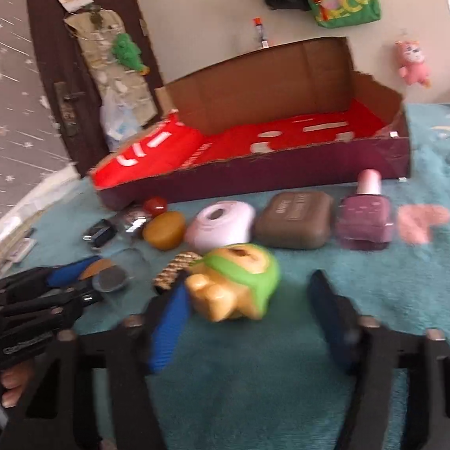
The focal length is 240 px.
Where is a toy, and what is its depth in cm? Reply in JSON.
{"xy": [234, 280], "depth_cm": 10.4}
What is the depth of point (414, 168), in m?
0.184
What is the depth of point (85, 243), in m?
0.242
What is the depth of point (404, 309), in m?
0.091
